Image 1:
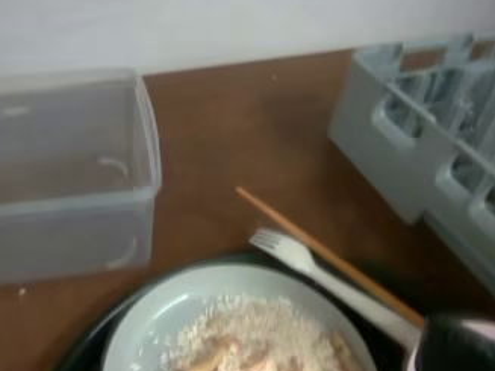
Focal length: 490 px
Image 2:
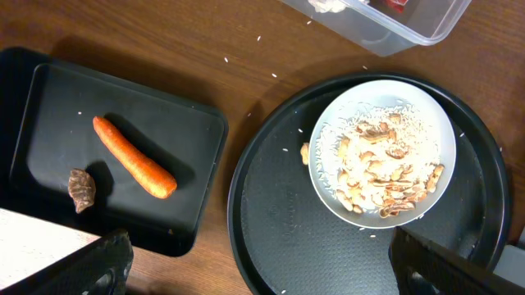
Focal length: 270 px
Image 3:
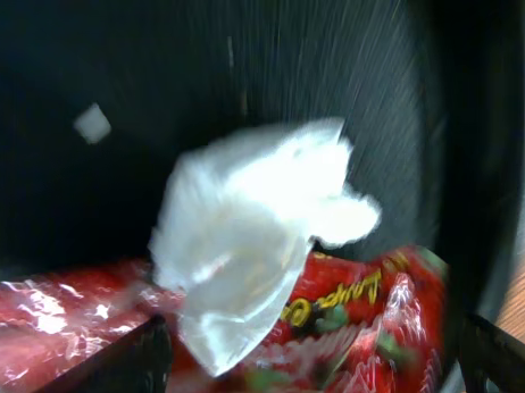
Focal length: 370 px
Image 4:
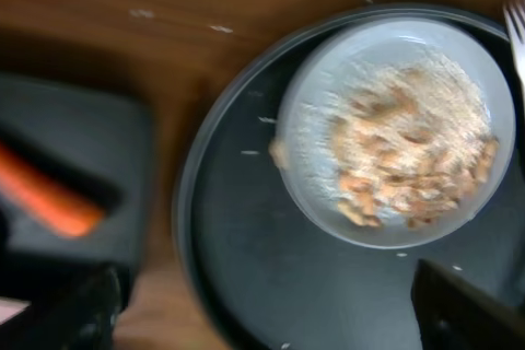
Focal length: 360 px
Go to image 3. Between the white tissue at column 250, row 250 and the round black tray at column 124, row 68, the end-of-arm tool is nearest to the white tissue.
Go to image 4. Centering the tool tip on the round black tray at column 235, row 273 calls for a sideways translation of 31 millimeters left.
